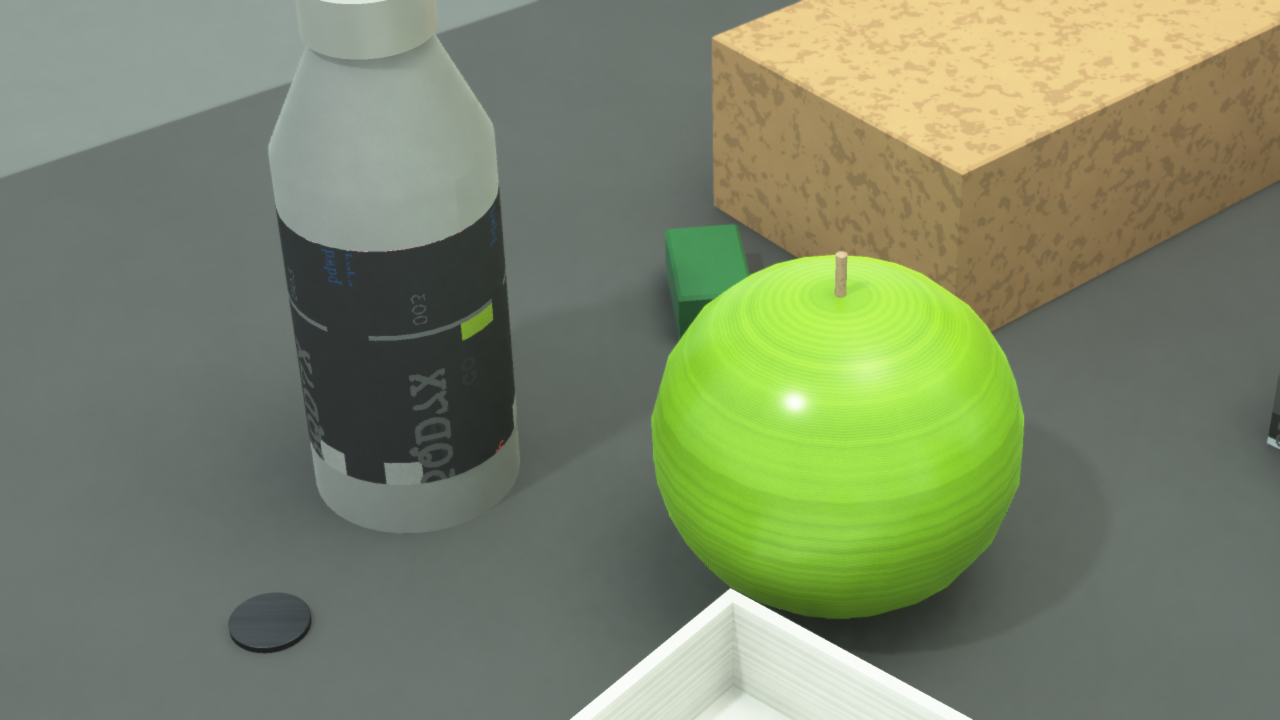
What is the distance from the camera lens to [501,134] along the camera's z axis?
69.0 centimetres

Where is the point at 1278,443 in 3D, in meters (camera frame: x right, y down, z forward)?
(0.158, 0.021, 0.550)

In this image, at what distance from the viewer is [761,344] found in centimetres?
47.0

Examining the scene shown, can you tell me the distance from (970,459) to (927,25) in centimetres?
19.1

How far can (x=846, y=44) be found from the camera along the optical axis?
0.61 m

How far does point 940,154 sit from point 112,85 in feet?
6.63

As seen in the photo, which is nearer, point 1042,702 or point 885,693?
point 885,693

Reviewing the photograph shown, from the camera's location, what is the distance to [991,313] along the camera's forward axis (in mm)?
591

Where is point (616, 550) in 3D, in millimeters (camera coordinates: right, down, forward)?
(-6, 45, 528)

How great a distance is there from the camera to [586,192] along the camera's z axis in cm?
66.1

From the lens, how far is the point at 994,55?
0.60 m

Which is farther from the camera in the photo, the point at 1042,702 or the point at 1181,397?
the point at 1181,397

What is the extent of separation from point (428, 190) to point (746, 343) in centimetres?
7.7

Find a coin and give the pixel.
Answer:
(270, 622)

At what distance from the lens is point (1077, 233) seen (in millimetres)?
600

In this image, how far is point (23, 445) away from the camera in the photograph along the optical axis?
0.57m

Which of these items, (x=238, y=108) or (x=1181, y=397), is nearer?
(x=1181, y=397)

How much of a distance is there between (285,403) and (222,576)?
0.07 m
